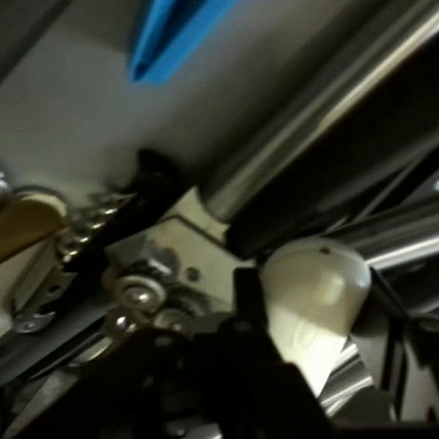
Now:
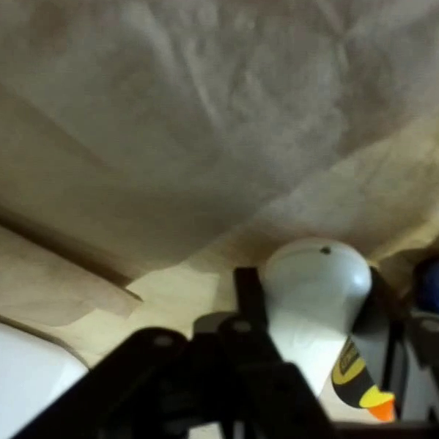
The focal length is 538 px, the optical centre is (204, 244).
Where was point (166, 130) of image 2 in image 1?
out of view
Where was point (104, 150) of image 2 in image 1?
out of view
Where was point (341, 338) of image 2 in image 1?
moved
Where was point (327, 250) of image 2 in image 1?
moved
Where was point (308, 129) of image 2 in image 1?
out of view
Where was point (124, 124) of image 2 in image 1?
out of view
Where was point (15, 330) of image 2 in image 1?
out of view
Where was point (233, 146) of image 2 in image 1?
out of view
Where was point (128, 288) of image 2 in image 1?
out of view
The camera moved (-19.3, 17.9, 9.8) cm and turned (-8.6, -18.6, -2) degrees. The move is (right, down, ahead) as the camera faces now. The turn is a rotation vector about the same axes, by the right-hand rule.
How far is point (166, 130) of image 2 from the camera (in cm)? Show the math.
Match in image 1: out of view, so can't triangulate
Depth by eye ≈ 12.4 cm
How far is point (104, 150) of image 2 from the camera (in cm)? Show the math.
Match in image 1: out of view, so can't triangulate
Depth by eye ≈ 13.1 cm
